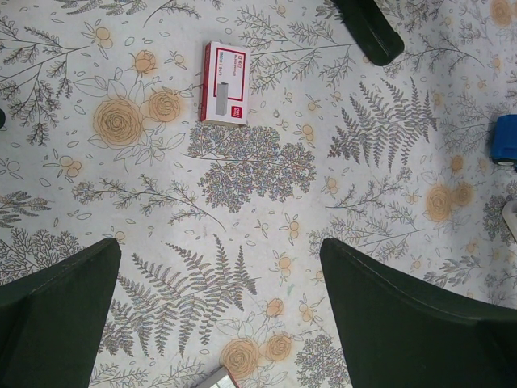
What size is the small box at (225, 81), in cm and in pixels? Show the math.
Physical size ≈ 6.8 cm
Opposite edges: (223, 124), (228, 45)
Size in the image = sqrt((228 - 223)^2 + (124 - 45)^2) = 79 px
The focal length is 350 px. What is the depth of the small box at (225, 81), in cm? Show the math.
Depth = focal length * physical size / size in the image = 350 * 6.8 / 79 = 30.1 cm
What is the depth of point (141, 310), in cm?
29.2
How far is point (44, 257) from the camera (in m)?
0.27
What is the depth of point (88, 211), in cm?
27.7
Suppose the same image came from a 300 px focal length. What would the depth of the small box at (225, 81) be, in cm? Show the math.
Depth = focal length * physical size / size in the image = 300 * 6.8 / 79 = 25.8 cm
